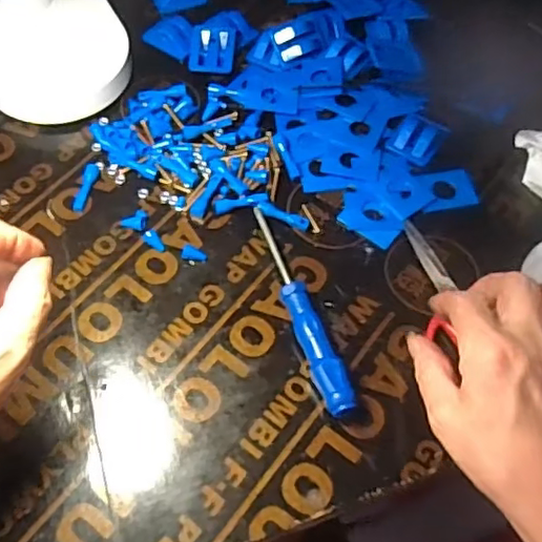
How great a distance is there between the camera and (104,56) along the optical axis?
0.49m

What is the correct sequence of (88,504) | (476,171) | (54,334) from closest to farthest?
1. (88,504)
2. (54,334)
3. (476,171)

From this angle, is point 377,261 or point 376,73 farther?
point 376,73

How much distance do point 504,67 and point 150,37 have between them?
295 mm

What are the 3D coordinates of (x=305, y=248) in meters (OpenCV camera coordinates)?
(0.023, -0.015, 0.435)

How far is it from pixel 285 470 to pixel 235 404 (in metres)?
0.05

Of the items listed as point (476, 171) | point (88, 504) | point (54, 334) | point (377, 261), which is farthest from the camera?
point (476, 171)

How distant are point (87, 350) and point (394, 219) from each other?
0.746 feet

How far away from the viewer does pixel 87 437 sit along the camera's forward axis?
0.36 meters

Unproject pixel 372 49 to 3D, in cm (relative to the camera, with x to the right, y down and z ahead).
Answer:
(8.1, -17.8, 51.7)

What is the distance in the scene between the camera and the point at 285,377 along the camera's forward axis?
1.262 feet

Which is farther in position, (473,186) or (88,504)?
(473,186)

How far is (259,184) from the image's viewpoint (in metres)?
0.45

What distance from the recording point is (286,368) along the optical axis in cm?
38.8

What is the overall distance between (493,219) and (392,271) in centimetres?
8.8

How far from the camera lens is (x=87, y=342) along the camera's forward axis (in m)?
0.39

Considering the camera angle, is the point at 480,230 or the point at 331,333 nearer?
the point at 331,333

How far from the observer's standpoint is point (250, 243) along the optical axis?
1.422ft

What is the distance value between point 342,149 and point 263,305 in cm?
14.3

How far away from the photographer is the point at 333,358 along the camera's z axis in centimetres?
37.3

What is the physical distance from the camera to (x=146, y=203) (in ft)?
1.45

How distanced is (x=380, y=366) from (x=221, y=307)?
10.7 centimetres

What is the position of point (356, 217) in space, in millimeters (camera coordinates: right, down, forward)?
(60, -37, 448)
